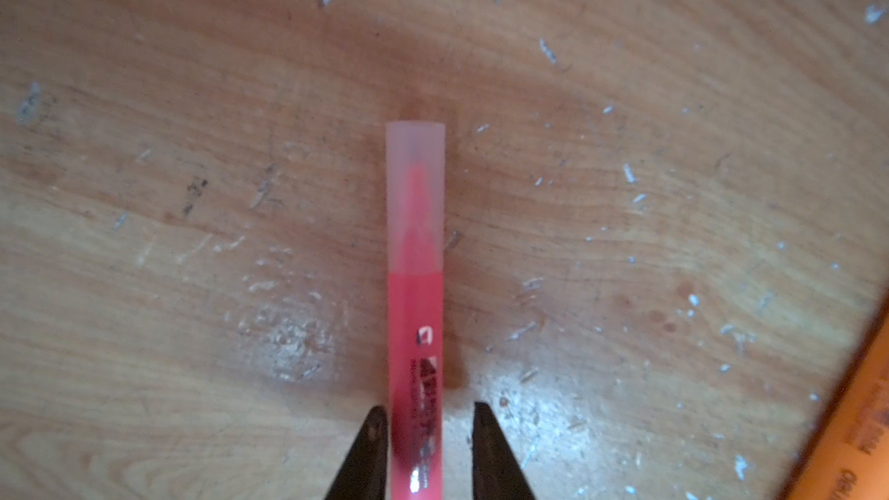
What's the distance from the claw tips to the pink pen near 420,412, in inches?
0.3
